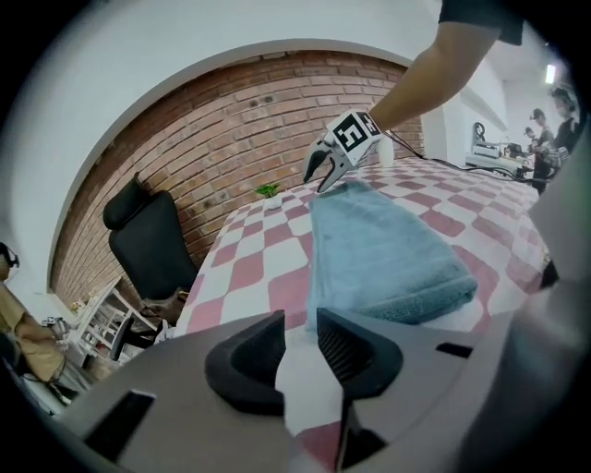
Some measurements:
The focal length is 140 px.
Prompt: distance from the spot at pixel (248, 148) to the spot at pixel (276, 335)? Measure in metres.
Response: 0.71

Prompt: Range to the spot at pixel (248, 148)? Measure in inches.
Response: 22

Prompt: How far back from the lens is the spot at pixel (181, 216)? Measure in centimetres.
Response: 60

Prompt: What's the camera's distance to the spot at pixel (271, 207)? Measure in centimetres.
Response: 46

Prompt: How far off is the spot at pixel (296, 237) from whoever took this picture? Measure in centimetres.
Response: 28

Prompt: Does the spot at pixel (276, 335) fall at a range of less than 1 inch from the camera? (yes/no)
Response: No.

